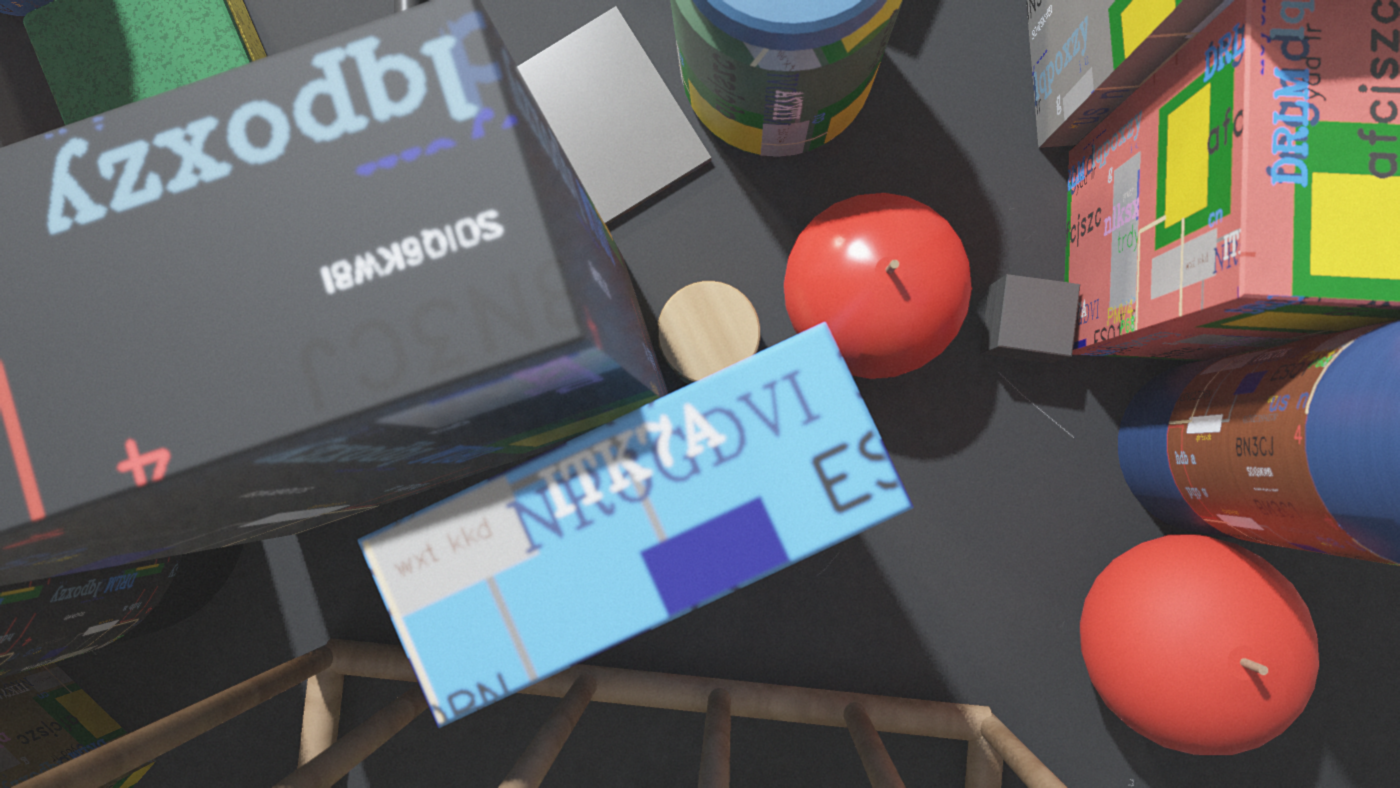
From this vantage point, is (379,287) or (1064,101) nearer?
(379,287)

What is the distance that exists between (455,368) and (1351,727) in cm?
34.5

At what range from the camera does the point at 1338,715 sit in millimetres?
340

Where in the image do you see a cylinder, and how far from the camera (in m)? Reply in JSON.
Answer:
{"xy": [707, 330], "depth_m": 0.324}

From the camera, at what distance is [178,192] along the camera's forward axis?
0.153 meters

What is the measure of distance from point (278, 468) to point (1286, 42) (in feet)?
0.784

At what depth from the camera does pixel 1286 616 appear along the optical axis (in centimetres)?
28.7

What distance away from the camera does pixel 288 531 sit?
1.090 feet

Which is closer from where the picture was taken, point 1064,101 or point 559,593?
point 559,593

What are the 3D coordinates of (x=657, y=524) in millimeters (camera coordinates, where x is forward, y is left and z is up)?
(167, 7, -22)

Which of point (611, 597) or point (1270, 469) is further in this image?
point (1270, 469)

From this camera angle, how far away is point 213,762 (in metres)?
0.353

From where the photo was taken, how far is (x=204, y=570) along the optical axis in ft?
1.102

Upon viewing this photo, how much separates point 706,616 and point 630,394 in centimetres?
12.5

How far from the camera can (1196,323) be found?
0.268 metres

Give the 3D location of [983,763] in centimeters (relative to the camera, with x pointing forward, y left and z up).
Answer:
(33.0, -9.5, -12.4)

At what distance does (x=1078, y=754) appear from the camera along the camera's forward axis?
0.342 meters

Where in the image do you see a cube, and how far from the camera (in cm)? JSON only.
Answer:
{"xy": [1030, 319], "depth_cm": 32.8}

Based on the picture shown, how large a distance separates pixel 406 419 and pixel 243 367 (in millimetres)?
28
